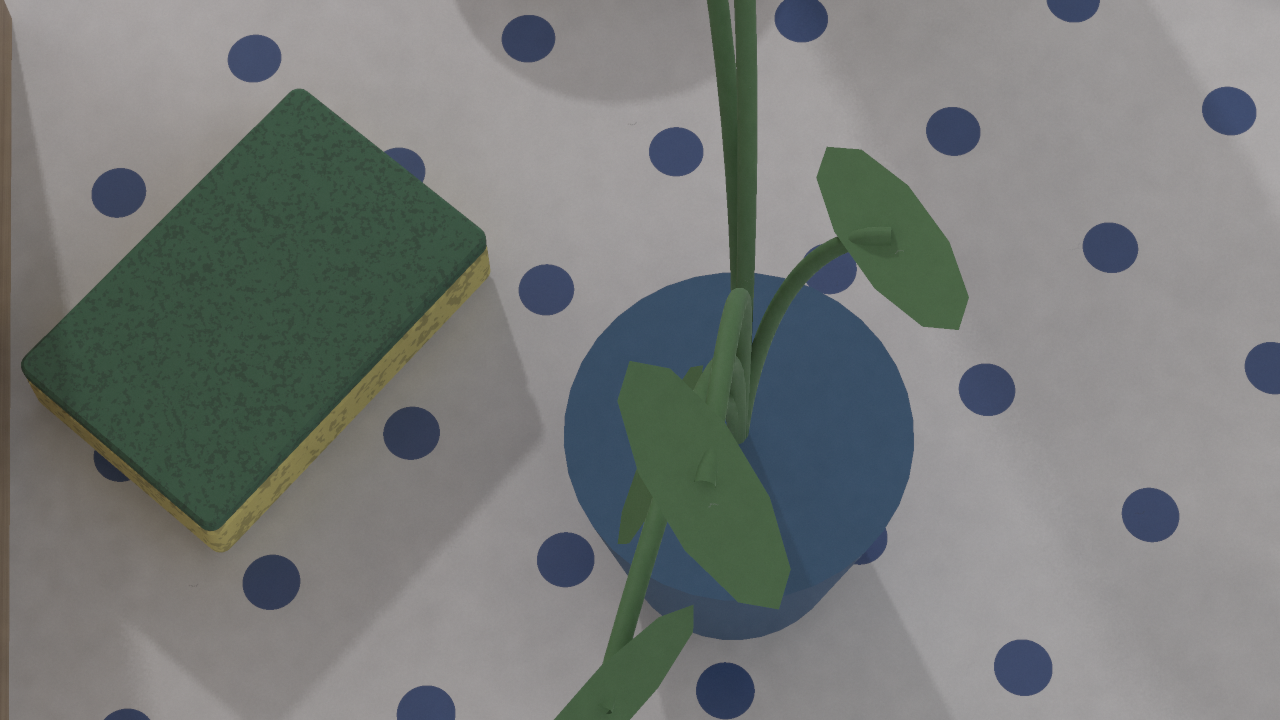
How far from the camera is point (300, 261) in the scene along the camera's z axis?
782mm

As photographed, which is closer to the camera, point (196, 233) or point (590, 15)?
point (196, 233)

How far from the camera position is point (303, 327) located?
0.775 meters

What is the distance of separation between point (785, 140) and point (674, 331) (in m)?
0.122

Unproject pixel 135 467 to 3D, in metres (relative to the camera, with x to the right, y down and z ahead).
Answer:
(-0.131, 0.028, 0.762)

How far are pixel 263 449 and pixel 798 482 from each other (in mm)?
149

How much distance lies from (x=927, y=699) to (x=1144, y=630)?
0.198ft

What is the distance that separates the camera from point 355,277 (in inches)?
30.73

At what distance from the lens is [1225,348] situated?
2.617 ft

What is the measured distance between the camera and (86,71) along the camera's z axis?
0.832 metres

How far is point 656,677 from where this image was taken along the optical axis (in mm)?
519

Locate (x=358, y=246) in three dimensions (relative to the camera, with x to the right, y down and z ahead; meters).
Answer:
(-0.075, -0.030, 0.784)

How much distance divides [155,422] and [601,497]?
13.4 cm

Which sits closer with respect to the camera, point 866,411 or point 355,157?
point 866,411

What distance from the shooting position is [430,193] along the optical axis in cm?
78.9

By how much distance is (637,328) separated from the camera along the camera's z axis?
719mm

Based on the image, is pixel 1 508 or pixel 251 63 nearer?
pixel 1 508
